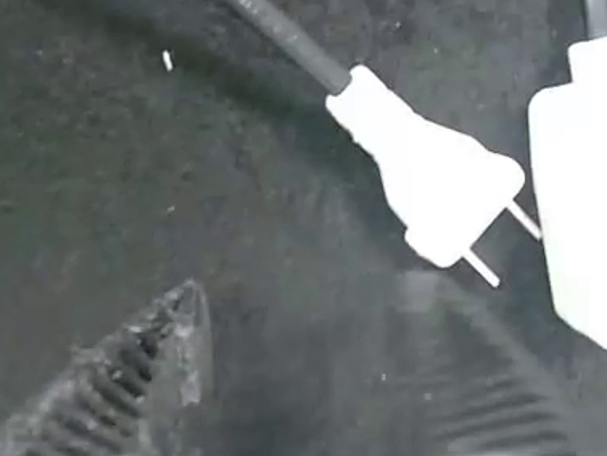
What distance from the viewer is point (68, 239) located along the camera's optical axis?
0.136 meters

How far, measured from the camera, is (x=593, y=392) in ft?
0.545

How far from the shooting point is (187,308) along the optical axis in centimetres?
12.0

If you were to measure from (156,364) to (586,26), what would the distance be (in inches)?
4.18

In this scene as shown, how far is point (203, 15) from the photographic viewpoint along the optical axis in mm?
132

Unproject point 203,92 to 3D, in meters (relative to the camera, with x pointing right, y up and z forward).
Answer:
(-0.019, 0.025, 0.135)

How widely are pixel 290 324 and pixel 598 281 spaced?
0.059 m

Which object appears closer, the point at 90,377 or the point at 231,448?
the point at 90,377

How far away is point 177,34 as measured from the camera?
13.2cm

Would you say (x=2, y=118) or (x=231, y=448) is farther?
(x=231, y=448)

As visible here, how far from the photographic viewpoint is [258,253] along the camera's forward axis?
144mm

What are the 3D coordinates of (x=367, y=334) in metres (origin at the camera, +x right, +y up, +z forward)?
(0.013, -0.022, 0.153)

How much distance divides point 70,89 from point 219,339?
5.6cm

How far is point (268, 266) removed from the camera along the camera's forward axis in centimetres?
14.5

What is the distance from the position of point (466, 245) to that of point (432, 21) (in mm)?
43

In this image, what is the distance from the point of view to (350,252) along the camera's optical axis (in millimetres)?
148

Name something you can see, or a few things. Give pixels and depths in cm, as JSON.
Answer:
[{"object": "plug", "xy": [425, 178], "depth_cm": 13.3}]

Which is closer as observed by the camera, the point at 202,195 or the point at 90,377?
the point at 90,377
